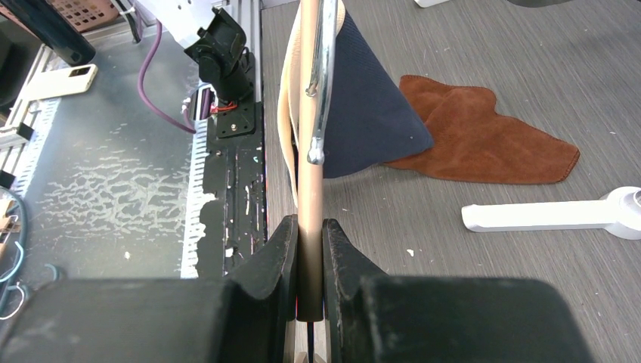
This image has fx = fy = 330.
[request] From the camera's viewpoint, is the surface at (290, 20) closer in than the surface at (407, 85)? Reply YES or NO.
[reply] NO
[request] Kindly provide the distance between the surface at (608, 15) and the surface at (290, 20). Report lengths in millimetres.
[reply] Roughly 558 millimetres in a straight line.
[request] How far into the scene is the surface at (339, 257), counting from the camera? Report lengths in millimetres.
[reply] The camera is 95 millimetres from the surface at (339, 257).
